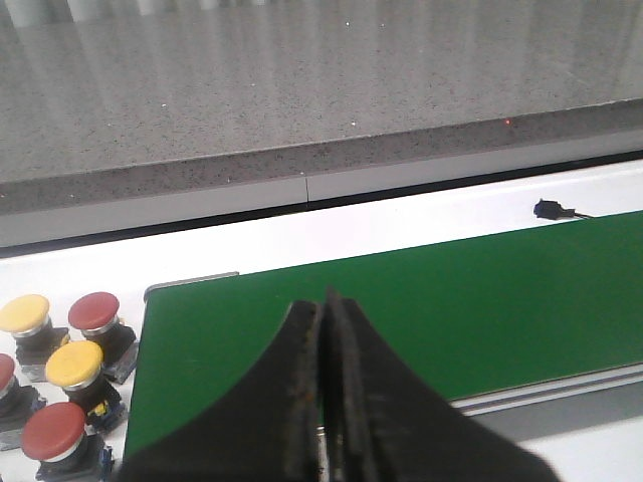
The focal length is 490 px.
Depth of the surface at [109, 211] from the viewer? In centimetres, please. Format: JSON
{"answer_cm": 56.5}
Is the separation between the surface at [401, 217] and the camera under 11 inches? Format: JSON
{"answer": false}
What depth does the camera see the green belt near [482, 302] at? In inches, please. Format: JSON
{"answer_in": 15.1}
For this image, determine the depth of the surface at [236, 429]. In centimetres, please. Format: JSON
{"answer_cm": 6.4}
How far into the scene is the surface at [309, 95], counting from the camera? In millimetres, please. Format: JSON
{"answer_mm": 647}
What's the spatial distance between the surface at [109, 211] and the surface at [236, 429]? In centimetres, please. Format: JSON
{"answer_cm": 55.3}
